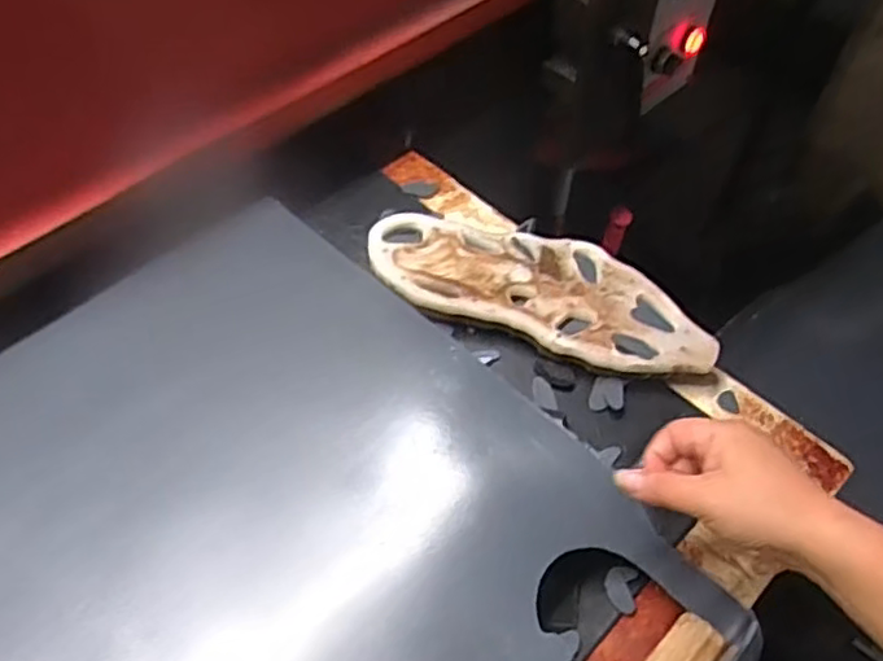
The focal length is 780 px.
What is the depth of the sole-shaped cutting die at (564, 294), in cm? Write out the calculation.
Edge pixels: (370, 227), (720, 352)
Real span ~ 29.7 cm
Span in pixels = sqrt((720 - 370)**2 + (352 - 227)**2) = 372 px
Depth = focal length * real span / span in pixels = 780 * 29.7 / 372 = 62.3 cm
